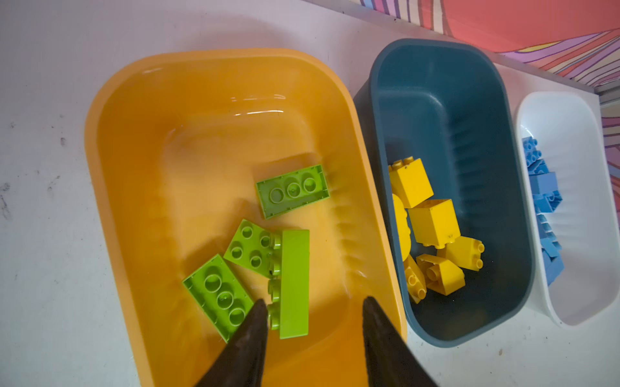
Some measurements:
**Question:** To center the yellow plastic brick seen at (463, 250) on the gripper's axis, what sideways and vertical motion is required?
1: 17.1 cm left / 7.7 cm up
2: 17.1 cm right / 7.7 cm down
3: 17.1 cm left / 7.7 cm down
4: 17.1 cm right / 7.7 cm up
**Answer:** 2

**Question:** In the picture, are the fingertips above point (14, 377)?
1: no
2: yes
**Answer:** 2

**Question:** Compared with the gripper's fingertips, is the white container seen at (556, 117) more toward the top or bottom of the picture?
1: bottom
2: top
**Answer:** 2

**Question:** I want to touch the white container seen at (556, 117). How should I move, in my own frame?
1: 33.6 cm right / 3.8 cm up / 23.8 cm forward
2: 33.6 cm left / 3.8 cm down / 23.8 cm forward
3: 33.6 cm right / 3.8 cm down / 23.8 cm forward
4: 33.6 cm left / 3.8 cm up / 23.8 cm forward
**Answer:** 1

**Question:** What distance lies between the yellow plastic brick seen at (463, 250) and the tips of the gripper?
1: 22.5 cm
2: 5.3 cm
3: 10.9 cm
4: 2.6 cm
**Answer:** 1

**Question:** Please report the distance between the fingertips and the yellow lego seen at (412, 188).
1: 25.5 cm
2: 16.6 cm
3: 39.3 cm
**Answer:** 2

